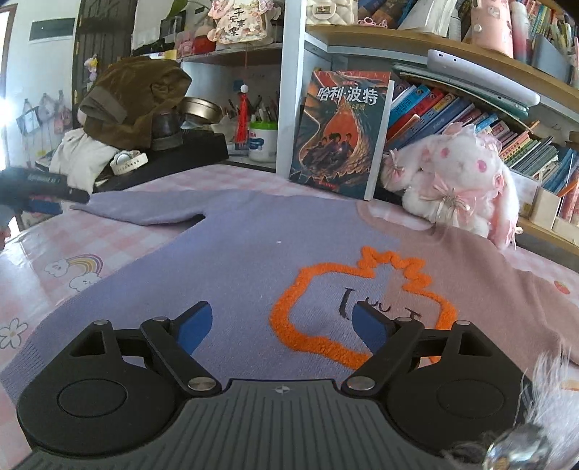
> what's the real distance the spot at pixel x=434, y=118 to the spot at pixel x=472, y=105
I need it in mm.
The spot at pixel x=472, y=105 lies at a distance from the spot at pixel x=434, y=118 of about 88 mm.
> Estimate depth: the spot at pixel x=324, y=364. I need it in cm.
The z-distance from the camera to the spot at pixel x=324, y=364 is 14.3 cm.
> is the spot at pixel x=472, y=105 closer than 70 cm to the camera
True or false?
true
